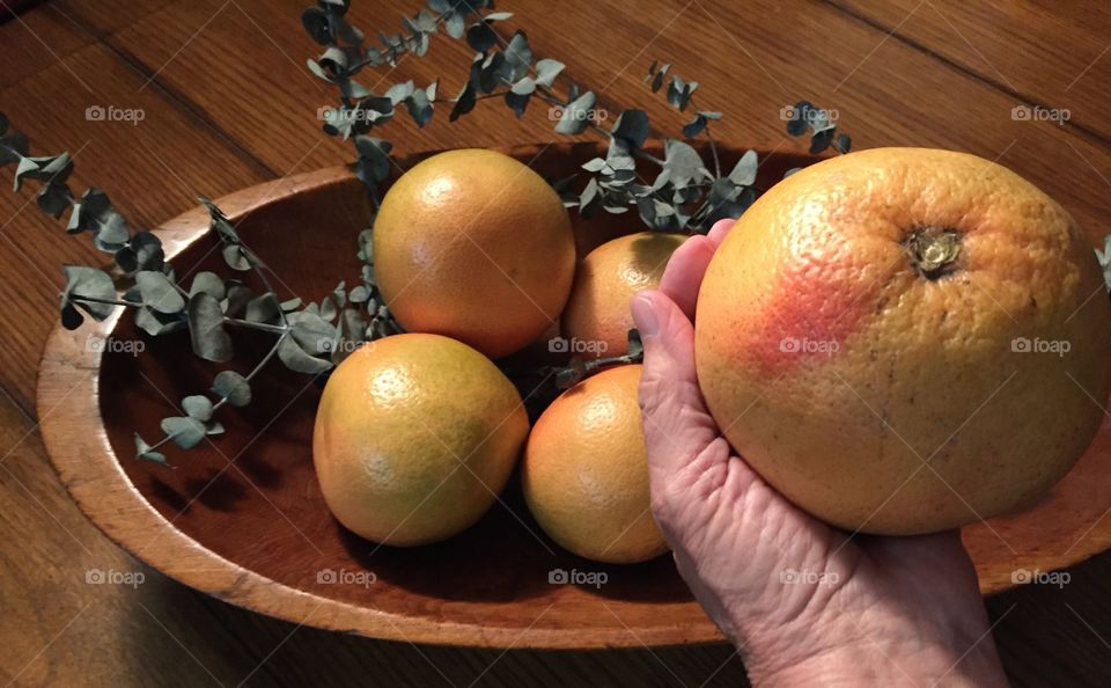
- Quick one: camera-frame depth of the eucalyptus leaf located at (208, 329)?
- It's roughly 69.7cm from the lens.
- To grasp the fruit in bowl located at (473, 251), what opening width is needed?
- My estimate is 9.1cm.
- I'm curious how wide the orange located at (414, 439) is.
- 8.9cm
